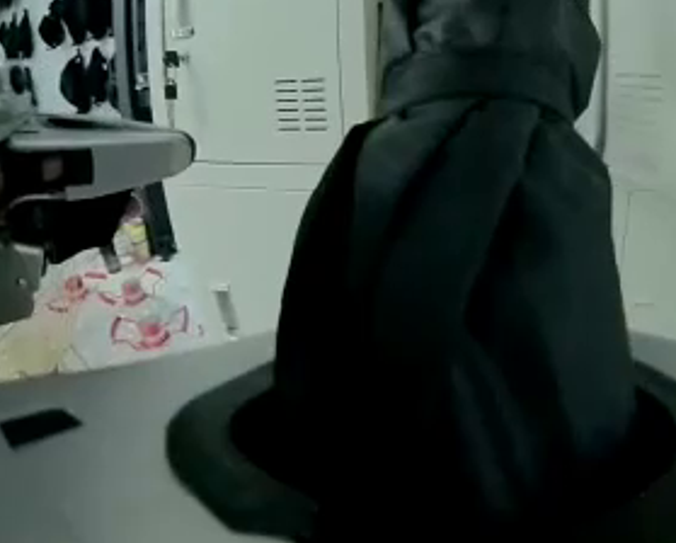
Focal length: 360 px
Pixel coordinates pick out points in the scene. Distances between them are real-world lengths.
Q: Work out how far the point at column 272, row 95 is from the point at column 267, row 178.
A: A straight line from the point at column 272, row 95 to the point at column 267, row 178 would be 4.1 inches long.
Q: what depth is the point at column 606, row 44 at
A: The depth of the point at column 606, row 44 is 9.5 inches.
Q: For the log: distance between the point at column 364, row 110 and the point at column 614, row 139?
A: Going straight from the point at column 364, row 110 to the point at column 614, row 139 covers 10.6 inches.
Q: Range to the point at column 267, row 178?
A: The point at column 267, row 178 is at a depth of 18.3 inches.
